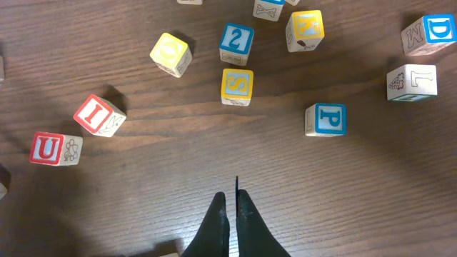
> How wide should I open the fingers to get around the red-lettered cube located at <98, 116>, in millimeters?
About 41 millimeters.
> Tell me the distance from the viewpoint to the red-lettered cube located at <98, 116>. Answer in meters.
That's 0.22 meters.
